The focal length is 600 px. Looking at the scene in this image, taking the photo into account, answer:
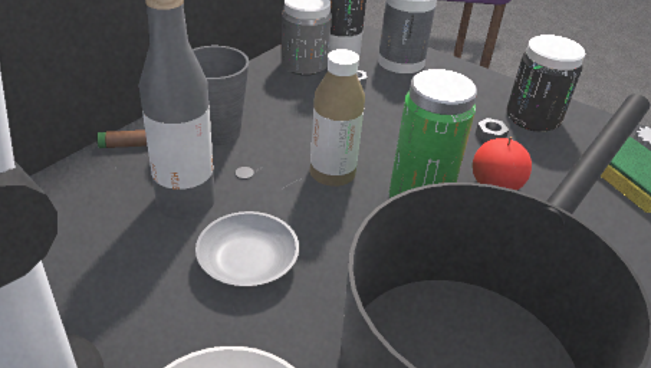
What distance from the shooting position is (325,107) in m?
0.594

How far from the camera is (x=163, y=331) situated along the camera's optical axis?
1.624 feet

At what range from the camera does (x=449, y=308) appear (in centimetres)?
53.0

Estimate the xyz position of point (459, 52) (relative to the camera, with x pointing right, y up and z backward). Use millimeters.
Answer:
(462, 456, -2093)

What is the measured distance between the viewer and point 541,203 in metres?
0.476

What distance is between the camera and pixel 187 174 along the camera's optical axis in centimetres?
56.3

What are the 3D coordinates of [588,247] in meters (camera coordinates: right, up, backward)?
(0.198, -0.048, -0.461)

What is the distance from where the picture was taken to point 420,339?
50.2 centimetres

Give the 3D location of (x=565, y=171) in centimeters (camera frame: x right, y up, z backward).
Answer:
(27.6, 1.4, -70.1)

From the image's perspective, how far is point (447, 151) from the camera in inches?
22.19

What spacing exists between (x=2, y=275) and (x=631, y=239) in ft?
1.872

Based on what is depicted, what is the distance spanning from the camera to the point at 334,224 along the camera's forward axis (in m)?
0.606

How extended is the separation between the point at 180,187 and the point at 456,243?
0.853ft

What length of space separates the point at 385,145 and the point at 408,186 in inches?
5.07

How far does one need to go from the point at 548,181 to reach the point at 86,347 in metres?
0.506

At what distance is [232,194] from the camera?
2.071 ft
